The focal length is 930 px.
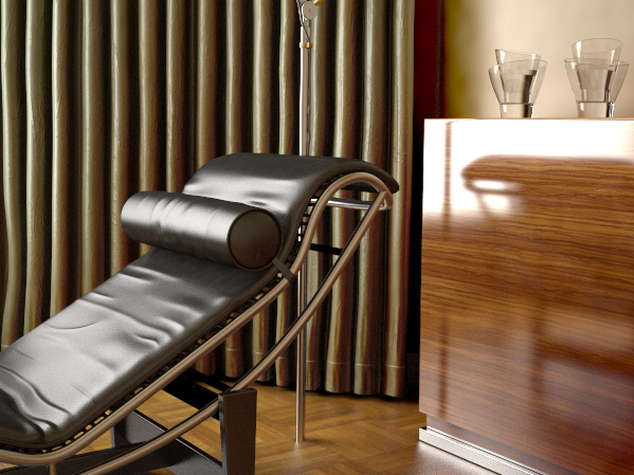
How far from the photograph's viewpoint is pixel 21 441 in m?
1.69

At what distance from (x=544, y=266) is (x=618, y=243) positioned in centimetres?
23

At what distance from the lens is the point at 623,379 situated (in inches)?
78.9

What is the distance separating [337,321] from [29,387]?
1261mm

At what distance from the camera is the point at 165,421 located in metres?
2.82

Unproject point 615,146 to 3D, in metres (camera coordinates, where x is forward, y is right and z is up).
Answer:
(1.98, 0.65, 0.20)

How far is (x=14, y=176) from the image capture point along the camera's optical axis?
3.25 metres

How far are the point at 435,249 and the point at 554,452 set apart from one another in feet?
2.03

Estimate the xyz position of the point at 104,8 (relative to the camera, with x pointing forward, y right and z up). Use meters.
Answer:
(3.14, -0.71, 0.76)

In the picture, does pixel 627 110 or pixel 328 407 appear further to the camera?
pixel 328 407

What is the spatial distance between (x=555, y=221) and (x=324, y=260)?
1.06m

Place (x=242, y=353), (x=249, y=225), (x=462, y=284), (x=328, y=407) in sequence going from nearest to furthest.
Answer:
(x=249, y=225), (x=462, y=284), (x=328, y=407), (x=242, y=353)

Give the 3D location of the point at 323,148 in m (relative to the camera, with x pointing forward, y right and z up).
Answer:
(3.01, 0.02, 0.29)

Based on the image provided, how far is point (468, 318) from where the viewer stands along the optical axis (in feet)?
7.93

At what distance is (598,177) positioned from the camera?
79.8 inches

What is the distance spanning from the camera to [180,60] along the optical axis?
311 centimetres

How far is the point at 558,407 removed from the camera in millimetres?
2170

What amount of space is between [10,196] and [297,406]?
131 cm

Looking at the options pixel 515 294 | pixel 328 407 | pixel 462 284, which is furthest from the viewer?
pixel 328 407

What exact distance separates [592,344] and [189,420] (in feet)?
2.94

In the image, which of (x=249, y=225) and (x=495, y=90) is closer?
(x=249, y=225)

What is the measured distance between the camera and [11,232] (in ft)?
10.7

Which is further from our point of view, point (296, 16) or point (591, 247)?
point (296, 16)
